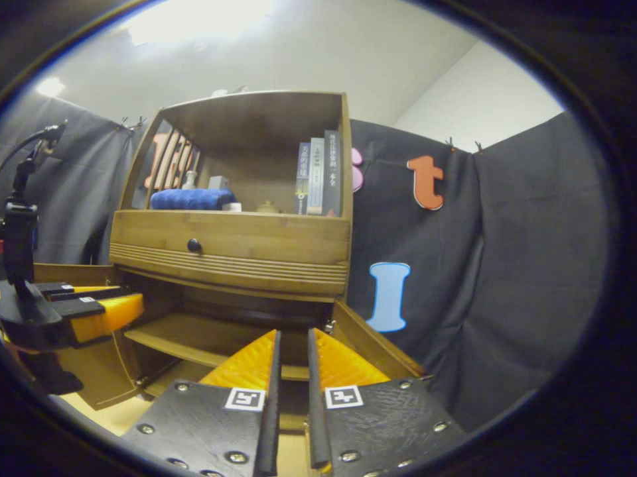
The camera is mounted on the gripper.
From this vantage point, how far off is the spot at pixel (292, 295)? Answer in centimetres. approximately 31.8 centimetres
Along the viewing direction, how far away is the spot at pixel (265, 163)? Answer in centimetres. approximately 65.0 centimetres
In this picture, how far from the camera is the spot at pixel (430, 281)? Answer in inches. approximately 28.2 inches
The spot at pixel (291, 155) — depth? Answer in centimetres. approximately 66.3 centimetres
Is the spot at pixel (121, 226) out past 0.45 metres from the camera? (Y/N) N
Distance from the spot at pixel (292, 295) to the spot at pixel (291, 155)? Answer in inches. approximately 21.5 inches
